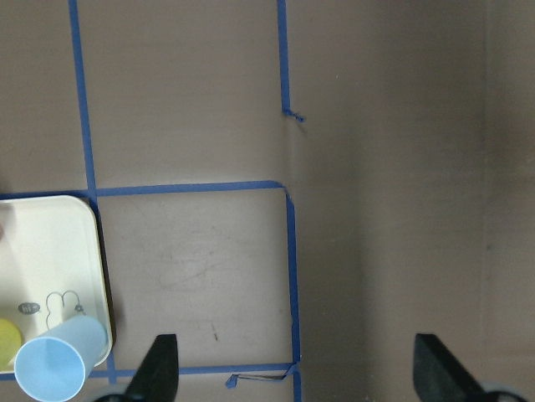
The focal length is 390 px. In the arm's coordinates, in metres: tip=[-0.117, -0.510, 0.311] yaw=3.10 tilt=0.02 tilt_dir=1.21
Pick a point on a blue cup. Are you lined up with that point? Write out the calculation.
Blue cup: at (54, 363)
Going straight down, the gripper lands at: (281, 216)
Gap right in the picture ≈ -0.266 m
Gap up in the picture ≈ -0.164 m
Picture right, in the arm's axes = (cos(yaw), sin(yaw)) = (cos(3.10), sin(3.10)) = (-0.999, 0.042)
Picture up, in the arm's axes = (-sin(yaw), cos(yaw)) = (-0.042, -0.999)
Move = gap right * picture right + gap up * picture up = -0.266 * (-0.999, 0.042) + (-0.164) * (-0.042, -0.999) = (0.273, 0.153) m
New position = tip + move = (-0.117, -0.510) + (0.273, 0.153) = (0.156, -0.357) m
Length of the move = sqrt(0.273^2 + 0.153^2) = 0.313 m
Lined up (within 0.02 m)? 0.313 >= 0.02, so no
